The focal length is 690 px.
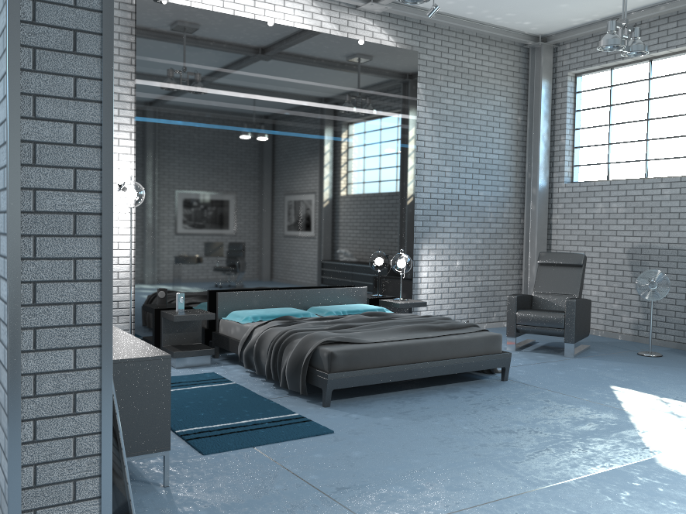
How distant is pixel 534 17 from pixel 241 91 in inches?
154

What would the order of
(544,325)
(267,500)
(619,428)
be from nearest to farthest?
1. (267,500)
2. (619,428)
3. (544,325)

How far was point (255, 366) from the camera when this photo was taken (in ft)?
19.5

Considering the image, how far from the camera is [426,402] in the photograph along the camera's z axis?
5.30 meters

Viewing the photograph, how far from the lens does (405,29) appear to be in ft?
27.6

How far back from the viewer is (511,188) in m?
9.51

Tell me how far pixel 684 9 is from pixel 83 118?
780cm

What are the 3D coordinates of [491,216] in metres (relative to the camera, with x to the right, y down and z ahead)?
(2.02, -0.55, 9.34)

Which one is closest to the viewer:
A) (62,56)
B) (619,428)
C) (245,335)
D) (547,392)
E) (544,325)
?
(62,56)

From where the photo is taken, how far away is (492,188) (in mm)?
9322

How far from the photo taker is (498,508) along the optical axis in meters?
3.32

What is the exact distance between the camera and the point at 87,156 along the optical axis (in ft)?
7.22

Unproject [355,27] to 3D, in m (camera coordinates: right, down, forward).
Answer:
(0.14, -2.68, 8.02)

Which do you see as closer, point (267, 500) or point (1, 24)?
point (1, 24)

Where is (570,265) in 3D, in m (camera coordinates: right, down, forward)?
(2.65, 0.09, 7.99)

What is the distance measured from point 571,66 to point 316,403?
6352 millimetres

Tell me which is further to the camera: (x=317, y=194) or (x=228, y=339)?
(x=317, y=194)

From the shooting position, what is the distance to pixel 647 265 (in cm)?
830

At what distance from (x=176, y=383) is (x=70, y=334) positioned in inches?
144

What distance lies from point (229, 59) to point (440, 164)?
3108mm

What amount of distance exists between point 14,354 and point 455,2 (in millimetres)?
7169

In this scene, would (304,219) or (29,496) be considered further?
(304,219)

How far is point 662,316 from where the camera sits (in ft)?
26.7
